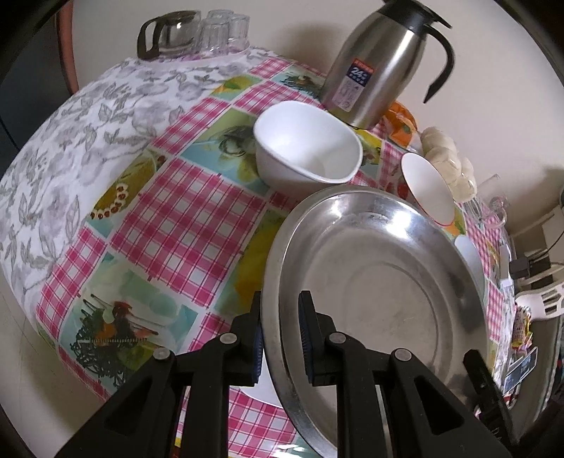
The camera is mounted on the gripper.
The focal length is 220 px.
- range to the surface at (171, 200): 19.8 centimeters
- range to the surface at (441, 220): 22.8 centimeters
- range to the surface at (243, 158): 23.8 centimeters
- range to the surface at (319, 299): 13.9 centimeters
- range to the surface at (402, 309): 15.1 centimeters
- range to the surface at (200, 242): 19.2 centimeters
